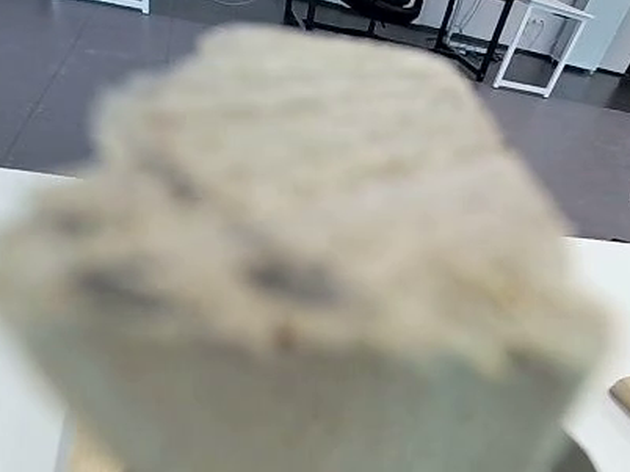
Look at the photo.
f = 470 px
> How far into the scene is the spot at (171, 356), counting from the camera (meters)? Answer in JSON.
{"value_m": 0.045}
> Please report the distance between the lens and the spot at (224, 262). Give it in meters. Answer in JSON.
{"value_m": 0.050}
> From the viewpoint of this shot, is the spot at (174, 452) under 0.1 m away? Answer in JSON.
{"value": true}
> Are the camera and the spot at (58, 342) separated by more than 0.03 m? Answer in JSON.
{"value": true}
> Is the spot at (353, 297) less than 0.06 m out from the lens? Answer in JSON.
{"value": true}
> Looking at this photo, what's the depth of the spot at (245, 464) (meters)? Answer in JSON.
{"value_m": 0.048}
